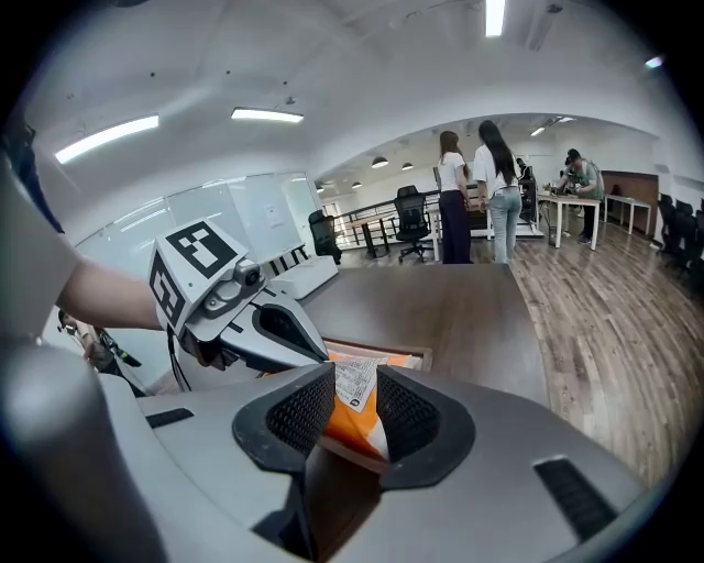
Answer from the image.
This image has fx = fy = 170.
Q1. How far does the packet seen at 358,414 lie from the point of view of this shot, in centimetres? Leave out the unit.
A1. 11.9

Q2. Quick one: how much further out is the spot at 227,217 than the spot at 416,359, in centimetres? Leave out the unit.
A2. 221.6

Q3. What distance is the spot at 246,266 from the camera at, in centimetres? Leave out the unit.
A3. 15.0

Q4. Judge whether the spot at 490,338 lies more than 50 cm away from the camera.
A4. no

